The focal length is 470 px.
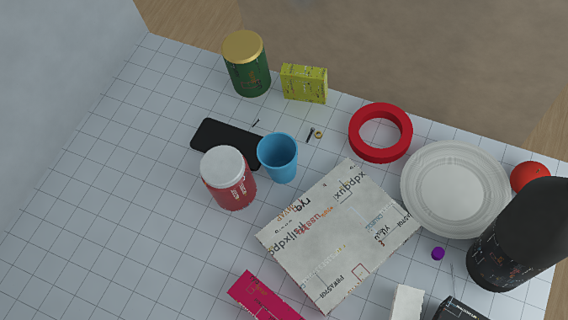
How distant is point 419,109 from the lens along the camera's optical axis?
1434mm

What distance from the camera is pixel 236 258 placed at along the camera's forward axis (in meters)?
0.76

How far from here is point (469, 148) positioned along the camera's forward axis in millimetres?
776

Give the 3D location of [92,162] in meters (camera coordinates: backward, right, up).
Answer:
(-0.872, -0.353, -0.004)

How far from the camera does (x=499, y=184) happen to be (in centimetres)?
74.5

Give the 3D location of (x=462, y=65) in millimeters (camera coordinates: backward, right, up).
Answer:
(-1195, 460, 244)

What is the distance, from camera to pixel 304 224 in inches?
29.31

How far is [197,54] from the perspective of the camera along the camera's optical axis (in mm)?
960

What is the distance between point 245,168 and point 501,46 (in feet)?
2.40

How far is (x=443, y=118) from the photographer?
1.42 metres

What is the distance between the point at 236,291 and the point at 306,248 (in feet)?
0.41

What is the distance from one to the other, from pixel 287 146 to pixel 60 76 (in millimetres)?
418

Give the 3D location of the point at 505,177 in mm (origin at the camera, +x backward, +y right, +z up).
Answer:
(-743, 360, -28)

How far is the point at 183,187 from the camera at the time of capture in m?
0.83

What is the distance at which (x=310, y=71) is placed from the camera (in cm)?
81.5

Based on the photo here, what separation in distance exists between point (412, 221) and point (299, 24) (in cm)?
79.4

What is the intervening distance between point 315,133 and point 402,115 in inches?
6.19

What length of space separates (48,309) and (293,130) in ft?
1.65
